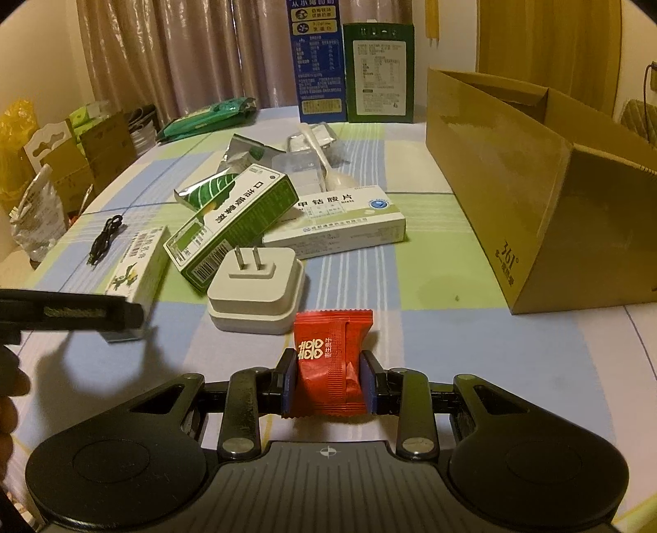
camera-nearest of the blue carton at (316, 62) and the green packet at (205, 119)	the blue carton
additional distance the green carton at (378, 74) beyond the open brown cardboard box at (534, 197)	29.7 centimetres
the white plug adapter at (257, 295) distance from lens	19.1 centimetres
farthest of the white tablet box at (337, 224) and the red candy packet at (331, 361)	the white tablet box
foreground pick, point (90, 268) vs point (237, 312)	point (237, 312)
camera-to-point (372, 35) distance	39.5 centimetres
point (200, 77) distance from lens	122.8 centimetres
range to point (537, 369)	16.1 centimetres
